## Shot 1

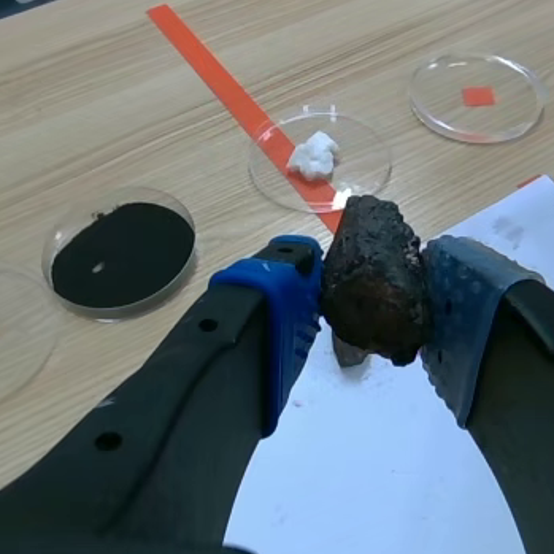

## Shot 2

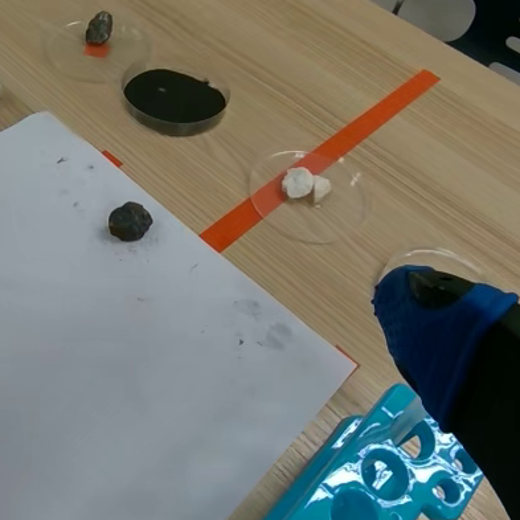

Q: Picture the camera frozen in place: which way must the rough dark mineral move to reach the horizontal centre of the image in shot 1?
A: Left.
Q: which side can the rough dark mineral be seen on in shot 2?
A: Left.
